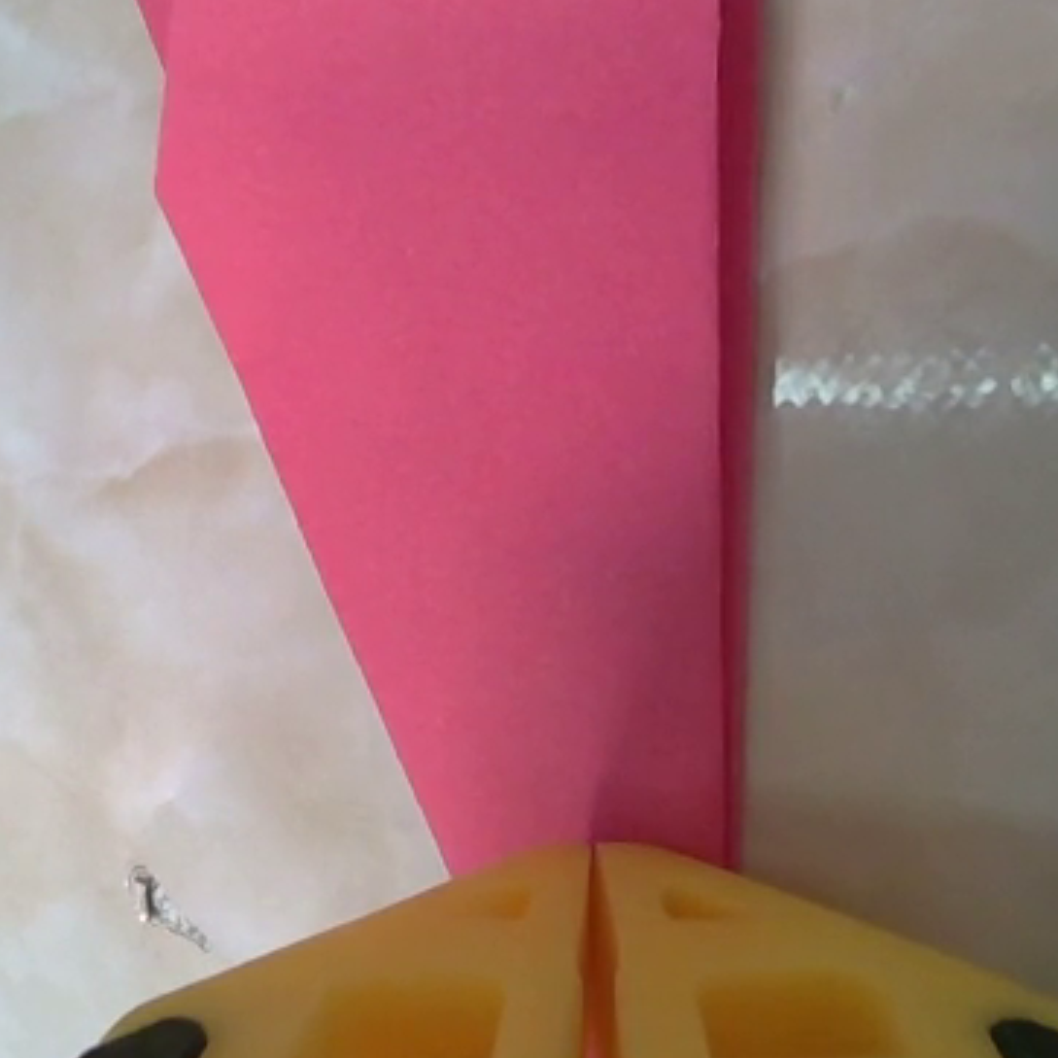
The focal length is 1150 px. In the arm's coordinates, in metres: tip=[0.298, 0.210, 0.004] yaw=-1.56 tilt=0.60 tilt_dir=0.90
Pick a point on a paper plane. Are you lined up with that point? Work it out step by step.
Paper plane: at (514, 339)
Going straight down, the gripper lands at: (617, 892)
Gap right in the image ≈ -0.007 m
Gap up in the image ≈ 0.045 m
Image right, in the arm's axes = (cos(yaw), sin(yaw)) = (cos(-1.56), sin(-1.56)) = (0.011, -1.000)
Image up, in the arm's axes = (-sin(yaw), cos(yaw)) = (1.000, 0.011)
Move = gap right × image right + gap up × image up = -0.007 × (0.011, -1.000) + 0.045 × (1.000, 0.011) = (0.045, 0.007) m
Goal = tip + move = (0.298, 0.210) + (0.045, 0.007) = (0.343, 0.217) m
Distance to move = √(0.045² + 0.007²) = 0.046 m
Lined up (within 0.02 m)? 0.046 ≥ 0.02, so no
